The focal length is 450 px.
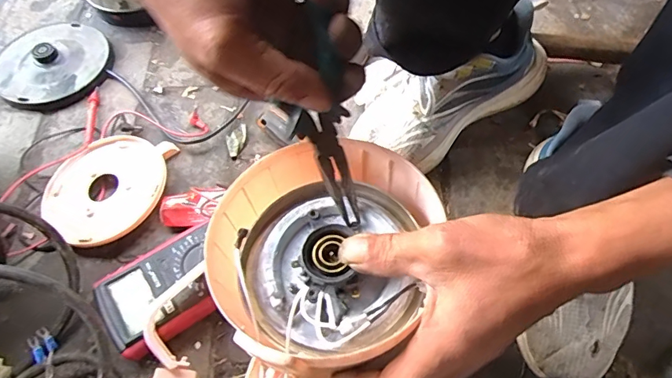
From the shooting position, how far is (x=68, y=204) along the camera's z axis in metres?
0.539

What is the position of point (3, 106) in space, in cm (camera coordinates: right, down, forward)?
(-44.6, -11.1, 64.8)

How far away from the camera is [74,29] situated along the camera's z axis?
0.706 m

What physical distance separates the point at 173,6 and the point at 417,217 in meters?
0.202

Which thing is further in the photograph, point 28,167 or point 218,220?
point 28,167

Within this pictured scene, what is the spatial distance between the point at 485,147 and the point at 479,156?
19 millimetres

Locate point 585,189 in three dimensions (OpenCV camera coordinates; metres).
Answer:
(0.160, 0.000, 0.278)

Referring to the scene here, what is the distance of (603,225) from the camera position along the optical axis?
8.71 inches

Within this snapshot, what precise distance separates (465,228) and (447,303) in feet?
0.132

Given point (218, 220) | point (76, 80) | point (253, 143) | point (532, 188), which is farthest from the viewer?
point (76, 80)

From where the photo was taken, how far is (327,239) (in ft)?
0.928

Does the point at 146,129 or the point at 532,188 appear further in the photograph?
the point at 146,129

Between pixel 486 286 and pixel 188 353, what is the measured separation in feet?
1.114

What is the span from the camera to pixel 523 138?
559mm

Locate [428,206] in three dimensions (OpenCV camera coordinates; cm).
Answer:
(6.3, 1.2, 30.2)

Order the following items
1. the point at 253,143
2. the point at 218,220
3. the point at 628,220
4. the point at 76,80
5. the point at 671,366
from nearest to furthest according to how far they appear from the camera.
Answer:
the point at 628,220 → the point at 218,220 → the point at 671,366 → the point at 253,143 → the point at 76,80

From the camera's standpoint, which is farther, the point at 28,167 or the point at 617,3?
the point at 617,3

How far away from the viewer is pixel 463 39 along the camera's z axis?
390 mm

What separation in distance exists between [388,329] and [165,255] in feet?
0.941

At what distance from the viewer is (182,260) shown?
0.475 meters

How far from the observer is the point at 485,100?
50.9 cm

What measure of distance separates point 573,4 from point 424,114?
16.05 inches

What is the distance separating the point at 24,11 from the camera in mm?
747
